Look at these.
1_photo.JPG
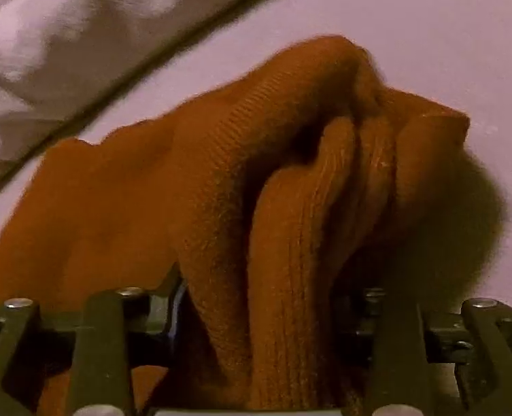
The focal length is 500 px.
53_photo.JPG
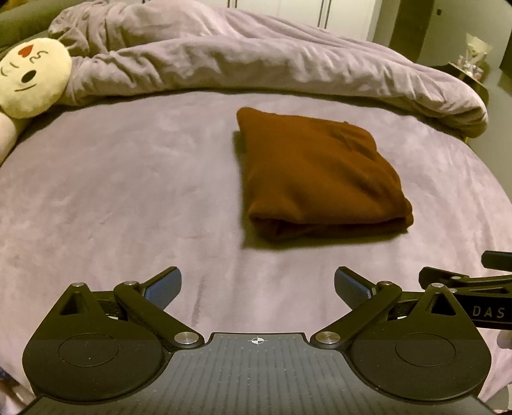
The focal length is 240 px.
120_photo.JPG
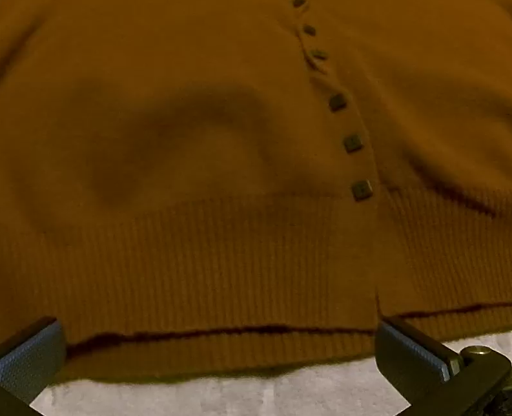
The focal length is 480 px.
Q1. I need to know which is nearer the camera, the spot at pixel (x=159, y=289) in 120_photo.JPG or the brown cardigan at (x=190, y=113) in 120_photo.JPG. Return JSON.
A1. {"result": "spot at pixel (x=159, y=289) in 120_photo.JPG"}

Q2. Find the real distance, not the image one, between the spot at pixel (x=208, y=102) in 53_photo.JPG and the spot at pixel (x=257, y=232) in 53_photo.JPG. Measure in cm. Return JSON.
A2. {"result_cm": 36.8}

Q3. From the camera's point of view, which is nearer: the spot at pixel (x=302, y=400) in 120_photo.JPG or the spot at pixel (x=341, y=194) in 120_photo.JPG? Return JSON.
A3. {"result": "spot at pixel (x=302, y=400) in 120_photo.JPG"}

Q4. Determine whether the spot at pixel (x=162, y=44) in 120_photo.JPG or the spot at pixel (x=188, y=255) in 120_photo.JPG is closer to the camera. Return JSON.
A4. {"result": "spot at pixel (x=188, y=255) in 120_photo.JPG"}

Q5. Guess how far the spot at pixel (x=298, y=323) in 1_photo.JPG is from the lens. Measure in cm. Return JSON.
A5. {"result_cm": 9.8}

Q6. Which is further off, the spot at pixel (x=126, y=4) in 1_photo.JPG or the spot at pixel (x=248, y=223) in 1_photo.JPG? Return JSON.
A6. {"result": "spot at pixel (x=126, y=4) in 1_photo.JPG"}

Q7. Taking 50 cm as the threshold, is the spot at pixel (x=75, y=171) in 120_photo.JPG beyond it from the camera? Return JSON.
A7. {"result": false}

